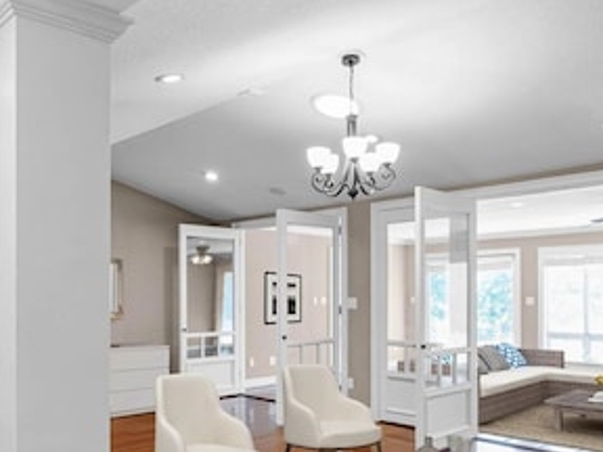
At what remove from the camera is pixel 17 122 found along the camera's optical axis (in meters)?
1.89

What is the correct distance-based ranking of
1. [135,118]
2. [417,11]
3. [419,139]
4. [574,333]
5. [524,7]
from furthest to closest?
[574,333]
[419,139]
[135,118]
[524,7]
[417,11]

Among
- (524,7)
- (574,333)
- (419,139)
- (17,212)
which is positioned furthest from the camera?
(574,333)

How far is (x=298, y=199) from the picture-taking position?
281 inches

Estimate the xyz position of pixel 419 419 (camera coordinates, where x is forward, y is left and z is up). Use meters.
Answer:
(5.03, -0.95, -1.57)

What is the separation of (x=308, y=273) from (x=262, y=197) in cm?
268

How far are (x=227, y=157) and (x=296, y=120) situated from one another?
1.31 m

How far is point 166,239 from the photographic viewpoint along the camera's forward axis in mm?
8064

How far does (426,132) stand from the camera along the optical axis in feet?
17.1

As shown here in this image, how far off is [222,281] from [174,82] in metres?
4.80

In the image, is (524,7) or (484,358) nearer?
(524,7)

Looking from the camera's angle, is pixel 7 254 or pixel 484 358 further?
pixel 484 358

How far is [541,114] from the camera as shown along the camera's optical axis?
465 centimetres

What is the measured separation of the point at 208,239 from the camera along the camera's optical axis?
8139 mm

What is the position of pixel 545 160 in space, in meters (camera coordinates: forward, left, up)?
(5.36, -1.99, 0.52)

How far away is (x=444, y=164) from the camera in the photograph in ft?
18.9

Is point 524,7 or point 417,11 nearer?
point 417,11

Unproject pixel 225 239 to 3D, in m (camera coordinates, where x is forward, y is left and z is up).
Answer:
(8.19, 0.99, -0.20)

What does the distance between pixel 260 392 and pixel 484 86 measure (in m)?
5.42

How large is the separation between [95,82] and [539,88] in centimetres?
317

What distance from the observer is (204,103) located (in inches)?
167

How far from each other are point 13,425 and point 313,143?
4.18 metres

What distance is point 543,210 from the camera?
25.7 ft
